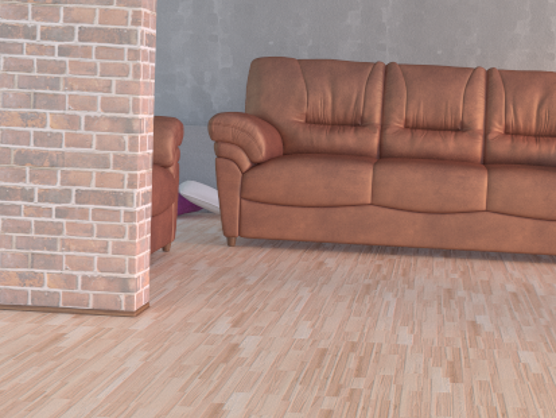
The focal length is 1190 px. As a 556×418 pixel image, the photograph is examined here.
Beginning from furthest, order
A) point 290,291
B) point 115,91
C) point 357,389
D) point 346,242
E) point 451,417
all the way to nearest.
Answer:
point 346,242, point 290,291, point 115,91, point 357,389, point 451,417

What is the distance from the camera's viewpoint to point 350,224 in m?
5.83

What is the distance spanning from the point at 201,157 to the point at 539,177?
2.50 meters

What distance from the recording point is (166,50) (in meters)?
7.64

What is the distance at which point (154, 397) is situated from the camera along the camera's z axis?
2.99 m

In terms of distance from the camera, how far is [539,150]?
6251 millimetres

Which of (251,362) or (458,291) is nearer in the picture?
(251,362)

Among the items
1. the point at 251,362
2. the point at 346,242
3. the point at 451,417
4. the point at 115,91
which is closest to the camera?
the point at 451,417

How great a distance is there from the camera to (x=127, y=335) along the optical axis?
3735 mm

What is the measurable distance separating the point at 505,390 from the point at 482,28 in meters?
4.55

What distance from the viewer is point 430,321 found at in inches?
162

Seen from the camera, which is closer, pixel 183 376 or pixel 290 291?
pixel 183 376

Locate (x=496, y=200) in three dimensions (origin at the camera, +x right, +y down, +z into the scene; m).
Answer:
(1.06, -0.04, 5.72)

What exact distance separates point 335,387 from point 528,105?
11.8ft

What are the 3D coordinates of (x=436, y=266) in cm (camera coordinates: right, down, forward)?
(74, 27, 552)

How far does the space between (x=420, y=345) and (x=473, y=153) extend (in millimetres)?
2760

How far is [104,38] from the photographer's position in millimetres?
3959

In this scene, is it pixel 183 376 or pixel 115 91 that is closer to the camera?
pixel 183 376

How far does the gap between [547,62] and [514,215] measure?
6.36 ft

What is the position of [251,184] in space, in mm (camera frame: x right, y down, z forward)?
(-126, -120, 5856)

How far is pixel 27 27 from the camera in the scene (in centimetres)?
399

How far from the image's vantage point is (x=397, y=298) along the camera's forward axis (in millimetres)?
4581

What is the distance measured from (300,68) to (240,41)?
3.52 ft
